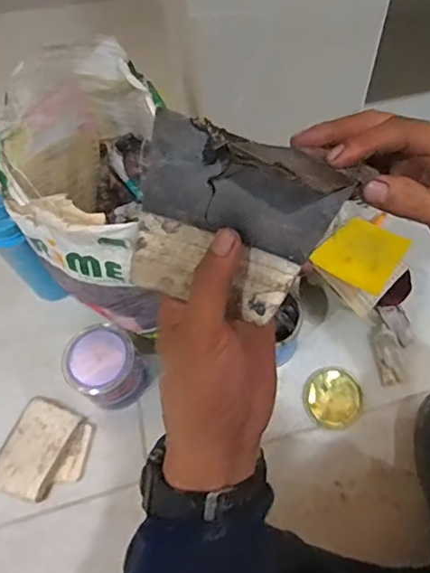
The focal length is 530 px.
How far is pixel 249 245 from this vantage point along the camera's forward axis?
0.302 m

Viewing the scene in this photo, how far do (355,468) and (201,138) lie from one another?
74.7 cm

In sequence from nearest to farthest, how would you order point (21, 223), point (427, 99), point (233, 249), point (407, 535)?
point (233, 249), point (21, 223), point (407, 535), point (427, 99)

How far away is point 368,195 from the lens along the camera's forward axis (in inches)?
11.53

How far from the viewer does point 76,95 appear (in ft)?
2.444

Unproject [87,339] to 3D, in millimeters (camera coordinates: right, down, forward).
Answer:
(-178, 69, 828)

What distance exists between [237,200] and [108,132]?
579mm

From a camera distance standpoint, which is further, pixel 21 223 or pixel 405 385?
pixel 405 385

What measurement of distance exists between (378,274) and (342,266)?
0.232 ft

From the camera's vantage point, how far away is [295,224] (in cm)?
29.5

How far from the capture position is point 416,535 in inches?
33.47

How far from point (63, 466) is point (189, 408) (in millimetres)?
672

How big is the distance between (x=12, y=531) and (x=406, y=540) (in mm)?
576

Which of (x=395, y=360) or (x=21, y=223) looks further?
(x=395, y=360)

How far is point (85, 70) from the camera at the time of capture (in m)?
0.678

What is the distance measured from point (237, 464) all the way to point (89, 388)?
54.8 cm

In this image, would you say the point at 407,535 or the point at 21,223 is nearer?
the point at 21,223

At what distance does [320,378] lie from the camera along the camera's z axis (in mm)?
939

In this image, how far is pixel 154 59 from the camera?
4.113ft

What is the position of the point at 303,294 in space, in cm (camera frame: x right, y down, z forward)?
(16.4, 1.1, 97.0)

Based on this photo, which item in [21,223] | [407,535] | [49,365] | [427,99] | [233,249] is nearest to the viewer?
[233,249]

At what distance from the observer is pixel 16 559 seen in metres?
0.875

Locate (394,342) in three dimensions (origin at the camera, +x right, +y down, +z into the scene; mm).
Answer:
(318, 98, 936)
